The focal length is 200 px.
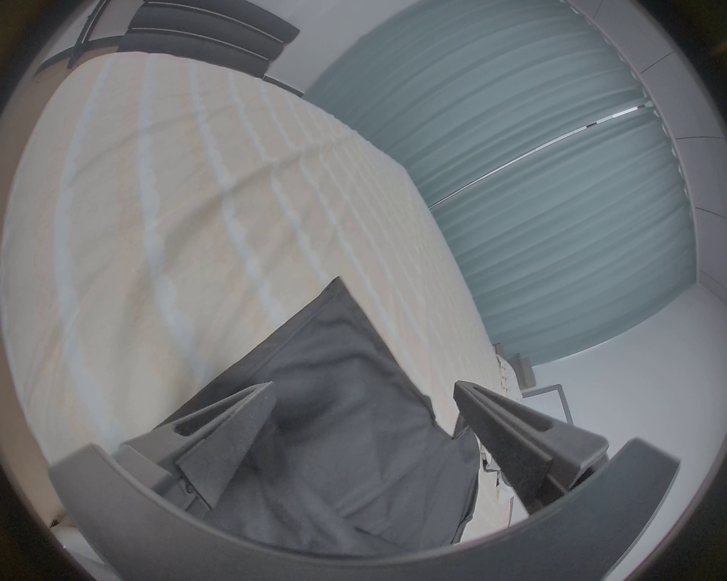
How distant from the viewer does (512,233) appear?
45.13 inches

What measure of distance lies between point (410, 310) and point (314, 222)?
0.762 feet

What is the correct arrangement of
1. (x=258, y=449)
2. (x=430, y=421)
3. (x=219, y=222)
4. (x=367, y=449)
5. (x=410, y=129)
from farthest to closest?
(x=410, y=129), (x=430, y=421), (x=367, y=449), (x=219, y=222), (x=258, y=449)

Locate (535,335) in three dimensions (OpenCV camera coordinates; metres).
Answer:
(1.482, 0.380, 1.314)

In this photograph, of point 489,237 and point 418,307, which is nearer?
point 418,307

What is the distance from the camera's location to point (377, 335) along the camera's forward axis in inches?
9.74

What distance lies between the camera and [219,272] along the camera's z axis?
0.135 m

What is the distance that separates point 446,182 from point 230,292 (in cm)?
150.7

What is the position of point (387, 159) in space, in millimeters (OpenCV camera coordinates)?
(124, -639, 843)

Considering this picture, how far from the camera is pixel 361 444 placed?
0.165 m

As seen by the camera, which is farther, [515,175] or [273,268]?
[515,175]

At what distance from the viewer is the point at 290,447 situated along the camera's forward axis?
0.119 meters

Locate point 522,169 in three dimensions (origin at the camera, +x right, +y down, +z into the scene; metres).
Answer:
(1.075, -0.814, 0.950)

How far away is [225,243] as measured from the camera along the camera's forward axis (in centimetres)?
14.6

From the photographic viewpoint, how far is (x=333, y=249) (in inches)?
10.14

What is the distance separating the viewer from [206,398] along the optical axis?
9.6 centimetres

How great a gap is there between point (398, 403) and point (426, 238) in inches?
25.49

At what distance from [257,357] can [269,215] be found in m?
0.147

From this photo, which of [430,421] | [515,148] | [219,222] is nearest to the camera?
[219,222]

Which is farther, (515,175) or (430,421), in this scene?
(515,175)

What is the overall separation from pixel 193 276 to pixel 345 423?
0.181 metres

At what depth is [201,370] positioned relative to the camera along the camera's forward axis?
10.3 centimetres

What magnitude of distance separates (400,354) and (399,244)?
267 millimetres
